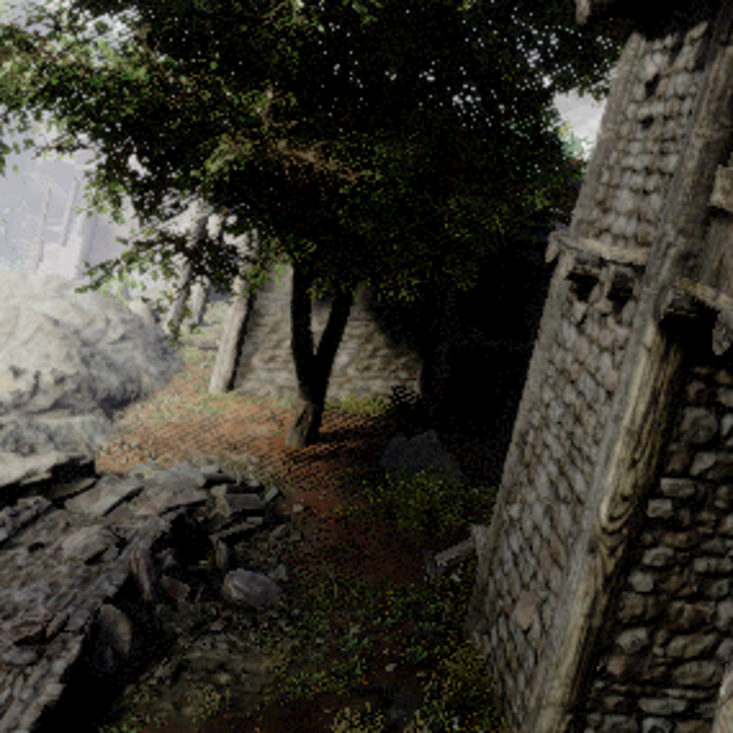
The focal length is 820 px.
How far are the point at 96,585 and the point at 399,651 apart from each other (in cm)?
346

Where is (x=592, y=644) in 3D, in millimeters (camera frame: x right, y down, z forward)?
(1873, 2214, 6878)

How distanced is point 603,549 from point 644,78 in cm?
447

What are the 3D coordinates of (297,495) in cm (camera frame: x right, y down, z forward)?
(-104, 211, 1541)

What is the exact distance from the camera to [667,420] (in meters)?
6.49

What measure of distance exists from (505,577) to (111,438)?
11497mm

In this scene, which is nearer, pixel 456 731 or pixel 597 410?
pixel 597 410

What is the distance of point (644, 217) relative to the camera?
713 centimetres

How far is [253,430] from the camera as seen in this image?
19.4 metres

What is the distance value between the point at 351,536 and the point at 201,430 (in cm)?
662

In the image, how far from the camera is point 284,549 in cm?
1319

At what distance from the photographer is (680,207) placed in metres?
6.15

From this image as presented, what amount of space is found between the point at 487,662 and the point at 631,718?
2281 millimetres

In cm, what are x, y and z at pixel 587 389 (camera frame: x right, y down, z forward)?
(212, 22, 774)

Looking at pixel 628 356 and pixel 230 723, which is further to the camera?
pixel 230 723

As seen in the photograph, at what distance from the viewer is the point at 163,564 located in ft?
37.4

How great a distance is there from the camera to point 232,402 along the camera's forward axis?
2207 cm

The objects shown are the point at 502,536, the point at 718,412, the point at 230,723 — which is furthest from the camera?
the point at 502,536

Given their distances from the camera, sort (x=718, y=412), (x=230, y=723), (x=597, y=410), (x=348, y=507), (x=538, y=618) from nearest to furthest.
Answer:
1. (x=718, y=412)
2. (x=597, y=410)
3. (x=538, y=618)
4. (x=230, y=723)
5. (x=348, y=507)

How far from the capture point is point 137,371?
75.8ft

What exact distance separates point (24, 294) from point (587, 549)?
2159 centimetres

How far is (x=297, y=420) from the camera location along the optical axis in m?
18.2
